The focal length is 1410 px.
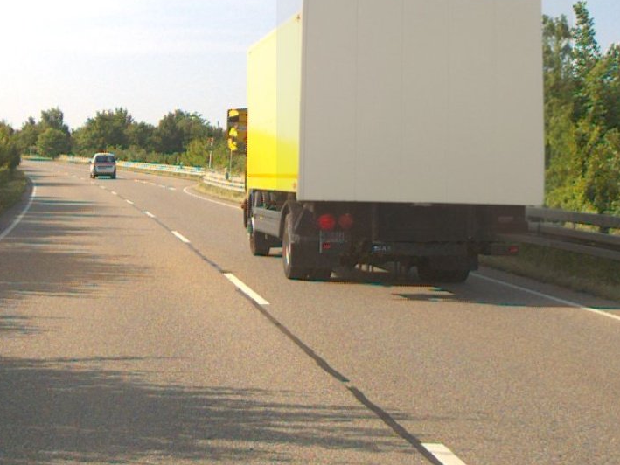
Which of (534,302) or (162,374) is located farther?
(534,302)

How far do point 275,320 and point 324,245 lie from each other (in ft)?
12.1

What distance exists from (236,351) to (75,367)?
1648 millimetres

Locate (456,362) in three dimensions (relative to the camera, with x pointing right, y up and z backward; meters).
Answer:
(1.14, -0.97, -11.49)

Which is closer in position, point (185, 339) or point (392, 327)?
point (185, 339)

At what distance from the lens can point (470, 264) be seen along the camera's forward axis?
17982mm

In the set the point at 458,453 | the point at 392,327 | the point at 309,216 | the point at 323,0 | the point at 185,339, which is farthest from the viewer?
the point at 309,216

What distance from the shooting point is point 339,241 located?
695 inches

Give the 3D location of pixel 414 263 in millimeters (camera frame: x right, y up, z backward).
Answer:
(1303, -363, -18222)

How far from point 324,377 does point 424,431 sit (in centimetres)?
208

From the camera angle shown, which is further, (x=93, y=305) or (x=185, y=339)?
(x=93, y=305)

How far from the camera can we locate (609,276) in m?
18.9

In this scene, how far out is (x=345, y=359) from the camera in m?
11.3

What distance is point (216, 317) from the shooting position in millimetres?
14077

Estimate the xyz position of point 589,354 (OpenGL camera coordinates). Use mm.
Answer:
(2321, -966, -12365)

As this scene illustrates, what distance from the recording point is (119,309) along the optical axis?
14718mm

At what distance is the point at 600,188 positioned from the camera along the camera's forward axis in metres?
34.0

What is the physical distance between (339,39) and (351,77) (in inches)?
16.2

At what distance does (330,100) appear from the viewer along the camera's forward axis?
1762cm

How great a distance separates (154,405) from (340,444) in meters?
1.57

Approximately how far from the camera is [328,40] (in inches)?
616

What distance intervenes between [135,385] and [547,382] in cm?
299

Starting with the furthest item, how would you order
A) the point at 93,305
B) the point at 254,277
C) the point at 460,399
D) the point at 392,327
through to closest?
the point at 254,277 → the point at 93,305 → the point at 392,327 → the point at 460,399
